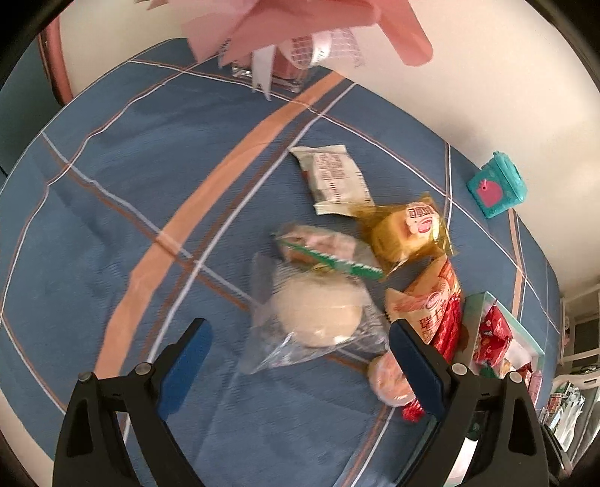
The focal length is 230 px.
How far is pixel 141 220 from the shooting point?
0.16 meters

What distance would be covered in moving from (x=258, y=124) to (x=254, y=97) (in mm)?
57

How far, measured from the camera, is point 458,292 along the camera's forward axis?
178 millimetres

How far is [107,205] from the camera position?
150mm

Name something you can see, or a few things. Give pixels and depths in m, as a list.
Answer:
- yellow cake packet (408,229): 0.170 m
- white wrapper (333,180): 0.193 m
- orange packet (431,300): 0.151 m
- pale round bun (314,318): 0.125 m

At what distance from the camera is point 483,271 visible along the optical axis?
23.0 centimetres

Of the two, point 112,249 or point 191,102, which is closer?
point 112,249

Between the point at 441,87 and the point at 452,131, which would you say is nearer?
the point at 441,87

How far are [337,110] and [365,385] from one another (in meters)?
0.31

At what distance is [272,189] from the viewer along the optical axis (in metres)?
0.19

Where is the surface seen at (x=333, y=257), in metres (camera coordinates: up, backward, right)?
(0.000, -0.127, 0.019)

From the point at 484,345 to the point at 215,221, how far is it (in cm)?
28.9

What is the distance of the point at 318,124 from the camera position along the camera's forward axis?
0.766 feet

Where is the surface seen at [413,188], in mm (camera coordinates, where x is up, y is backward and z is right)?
(80, -235, 133)

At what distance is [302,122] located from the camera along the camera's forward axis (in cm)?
22.9

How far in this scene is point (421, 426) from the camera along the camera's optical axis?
0.512 feet

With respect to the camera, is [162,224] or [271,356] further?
[162,224]

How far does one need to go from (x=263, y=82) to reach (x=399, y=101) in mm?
252
